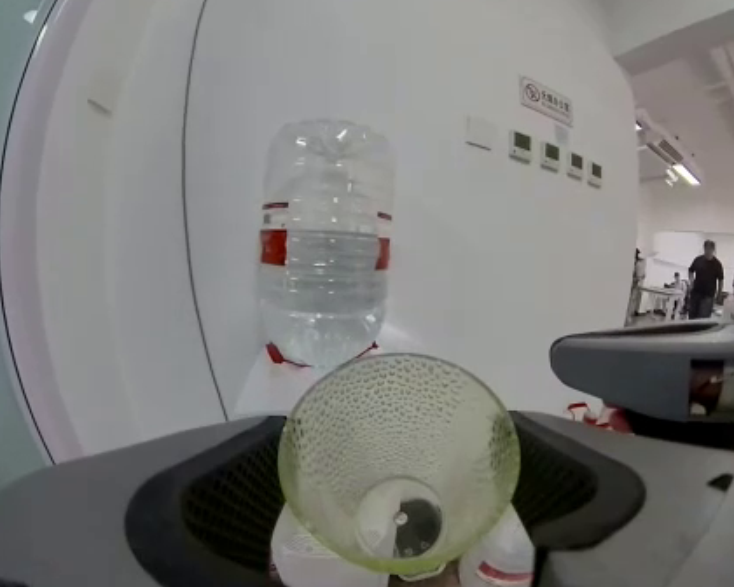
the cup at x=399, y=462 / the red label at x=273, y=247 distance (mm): 385
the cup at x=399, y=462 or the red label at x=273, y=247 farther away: red label
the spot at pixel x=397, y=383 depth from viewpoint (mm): 108
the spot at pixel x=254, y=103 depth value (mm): 534
